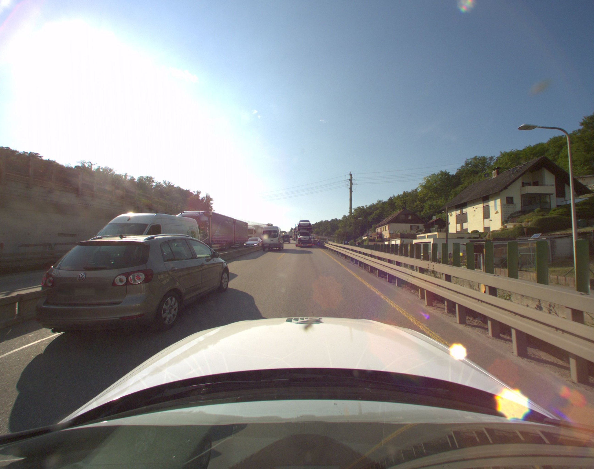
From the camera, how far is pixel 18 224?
42.1ft

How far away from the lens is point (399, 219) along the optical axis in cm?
5768

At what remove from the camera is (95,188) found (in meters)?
16.3

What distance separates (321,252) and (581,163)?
75.4 m

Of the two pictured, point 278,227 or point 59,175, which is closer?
point 59,175

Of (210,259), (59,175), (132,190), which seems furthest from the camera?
(132,190)

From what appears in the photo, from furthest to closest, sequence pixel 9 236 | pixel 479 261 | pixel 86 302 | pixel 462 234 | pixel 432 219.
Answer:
pixel 432 219 → pixel 462 234 → pixel 479 261 → pixel 9 236 → pixel 86 302

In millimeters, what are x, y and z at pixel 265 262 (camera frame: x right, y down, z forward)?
(-2102, 1718, 13153)

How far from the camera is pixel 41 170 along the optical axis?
13.0 m

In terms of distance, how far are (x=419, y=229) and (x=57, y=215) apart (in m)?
56.5

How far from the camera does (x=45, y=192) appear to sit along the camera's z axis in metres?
13.3

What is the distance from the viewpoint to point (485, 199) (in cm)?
3424

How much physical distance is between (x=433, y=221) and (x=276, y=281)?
57616 millimetres

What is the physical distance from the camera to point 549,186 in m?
30.3

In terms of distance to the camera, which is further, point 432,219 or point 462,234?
point 432,219

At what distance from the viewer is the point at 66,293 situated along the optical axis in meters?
2.51

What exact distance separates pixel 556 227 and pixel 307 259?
102 ft

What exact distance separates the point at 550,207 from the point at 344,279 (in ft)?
121

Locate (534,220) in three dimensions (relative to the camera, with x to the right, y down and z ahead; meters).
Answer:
(27.49, -1.42, 26.15)

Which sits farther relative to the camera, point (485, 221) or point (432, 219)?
point (432, 219)

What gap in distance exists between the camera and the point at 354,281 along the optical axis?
744 centimetres

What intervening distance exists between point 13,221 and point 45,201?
1.72 meters

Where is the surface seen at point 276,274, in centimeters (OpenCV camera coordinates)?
(-100, 164, 891)
